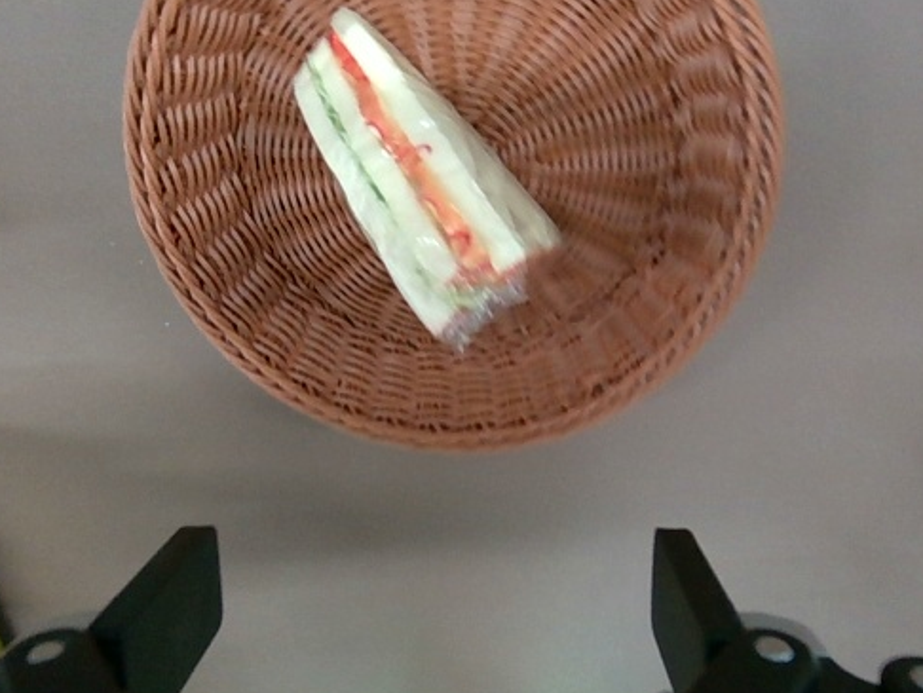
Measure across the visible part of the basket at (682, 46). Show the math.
Physical span: about 28.7 cm
Opposite edges: (124, 143), (781, 143)
Apparent span = 781 - 124 = 657 px
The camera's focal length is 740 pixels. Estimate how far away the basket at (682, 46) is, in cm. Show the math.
Depth = focal length * physical span / apparent span = 740 * 28.7 / 657 = 32.3 cm
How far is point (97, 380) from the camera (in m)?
0.430
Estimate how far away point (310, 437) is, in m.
0.448
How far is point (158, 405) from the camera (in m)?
0.438
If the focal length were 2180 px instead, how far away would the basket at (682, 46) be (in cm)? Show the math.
Depth = focal length * physical span / apparent span = 2180 * 28.7 / 657 = 95.2 cm
